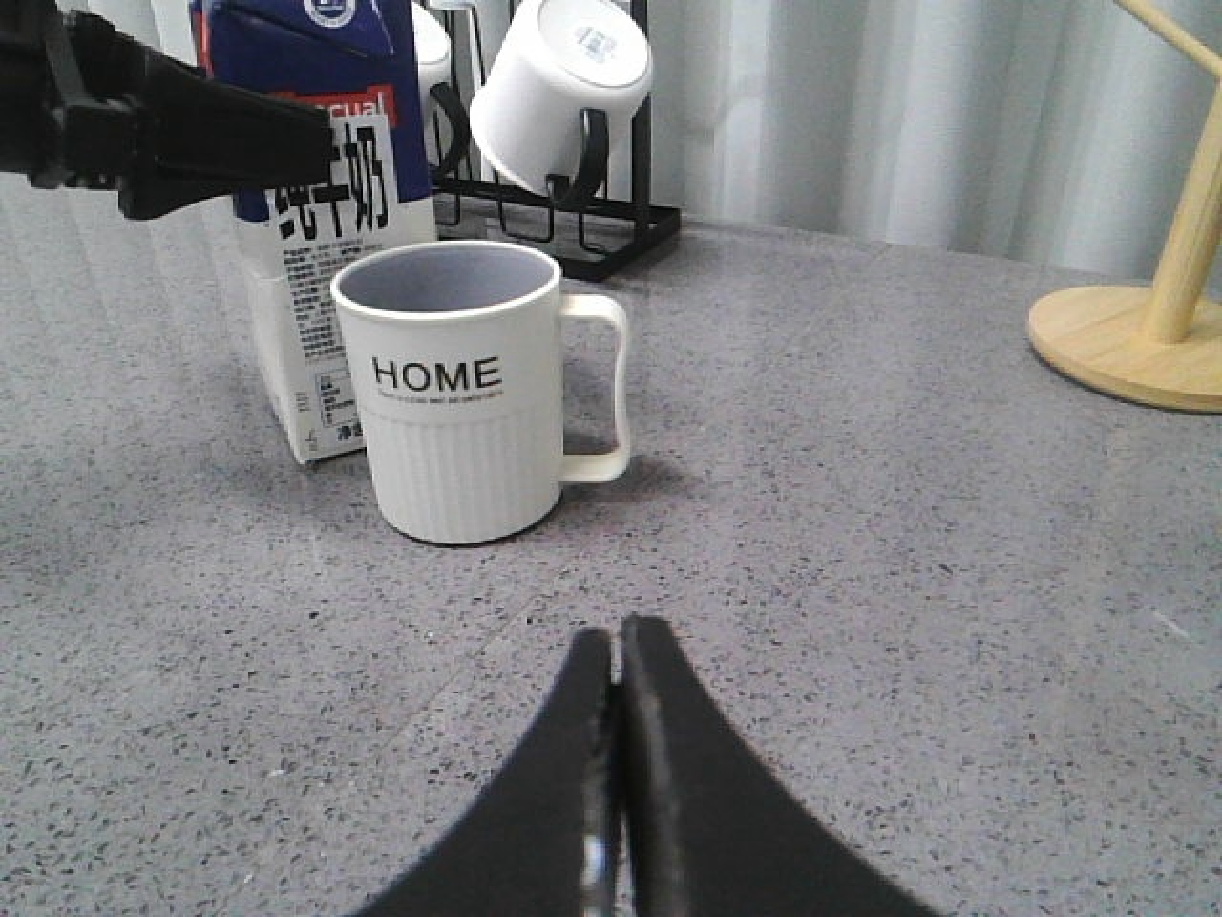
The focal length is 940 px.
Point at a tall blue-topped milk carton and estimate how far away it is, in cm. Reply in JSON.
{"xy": [340, 56], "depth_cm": 33.9}
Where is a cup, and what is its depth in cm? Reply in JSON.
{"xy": [447, 323], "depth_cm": 30.6}
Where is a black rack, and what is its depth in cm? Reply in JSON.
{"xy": [596, 237], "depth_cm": 68.2}
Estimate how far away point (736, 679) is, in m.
0.30
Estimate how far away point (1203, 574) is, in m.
0.34
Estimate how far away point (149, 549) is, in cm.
36.5
